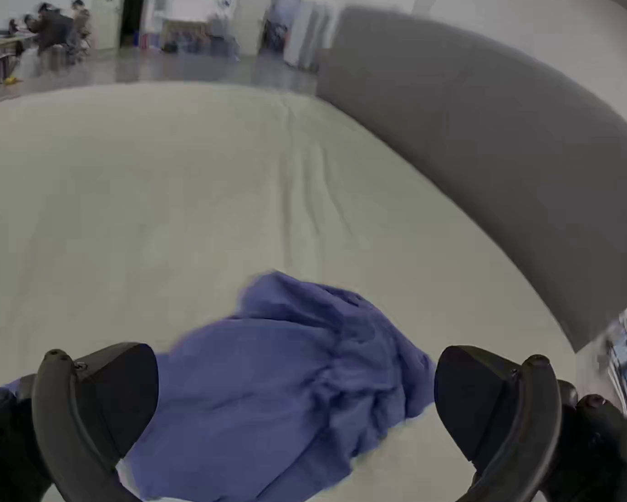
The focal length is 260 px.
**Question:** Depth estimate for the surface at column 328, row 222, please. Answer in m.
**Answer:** ~0.472 m

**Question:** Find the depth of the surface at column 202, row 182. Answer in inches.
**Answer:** ~17.2 in

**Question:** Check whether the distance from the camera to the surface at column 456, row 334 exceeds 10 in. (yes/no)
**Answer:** Yes

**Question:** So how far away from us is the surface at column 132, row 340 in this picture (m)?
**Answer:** ~0.222 m

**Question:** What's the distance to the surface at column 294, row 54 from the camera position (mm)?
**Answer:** ~5195 mm

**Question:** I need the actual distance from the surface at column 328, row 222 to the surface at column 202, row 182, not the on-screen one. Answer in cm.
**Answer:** ~24.7 cm

